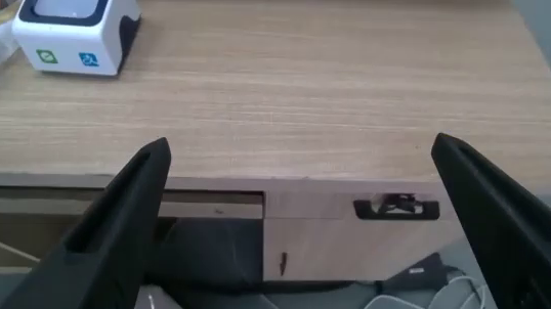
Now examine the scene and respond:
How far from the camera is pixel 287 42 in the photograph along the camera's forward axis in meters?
0.428

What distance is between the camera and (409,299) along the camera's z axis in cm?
99.4

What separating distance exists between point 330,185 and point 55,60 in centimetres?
31.7

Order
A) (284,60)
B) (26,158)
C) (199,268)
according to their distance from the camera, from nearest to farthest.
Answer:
1. (26,158)
2. (284,60)
3. (199,268)

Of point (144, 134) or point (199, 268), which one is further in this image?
point (199, 268)

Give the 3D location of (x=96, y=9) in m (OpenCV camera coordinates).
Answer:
(-0.182, -0.148, 0.340)

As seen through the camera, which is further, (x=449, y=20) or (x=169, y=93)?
(x=449, y=20)

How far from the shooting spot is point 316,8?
1.554ft

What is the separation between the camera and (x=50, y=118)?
337mm

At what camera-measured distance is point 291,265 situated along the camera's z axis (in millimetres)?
697

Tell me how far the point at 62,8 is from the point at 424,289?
3.642 feet

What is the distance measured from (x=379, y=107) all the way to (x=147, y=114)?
0.842 ft

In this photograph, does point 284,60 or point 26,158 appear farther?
point 284,60

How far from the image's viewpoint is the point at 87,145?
0.324 m

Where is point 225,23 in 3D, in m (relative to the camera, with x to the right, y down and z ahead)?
(-0.064, -0.171, 0.438)

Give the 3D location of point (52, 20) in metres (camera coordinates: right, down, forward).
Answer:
(-0.219, -0.132, 0.328)

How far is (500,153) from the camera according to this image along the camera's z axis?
0.365 m

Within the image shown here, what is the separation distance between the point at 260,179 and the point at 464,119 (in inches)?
9.95

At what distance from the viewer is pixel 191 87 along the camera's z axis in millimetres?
374

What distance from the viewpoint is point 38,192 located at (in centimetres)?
36.3

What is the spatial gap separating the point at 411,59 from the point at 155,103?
32.1 cm

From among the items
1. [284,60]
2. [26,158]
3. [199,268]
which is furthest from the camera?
[199,268]

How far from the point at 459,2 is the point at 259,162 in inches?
16.54
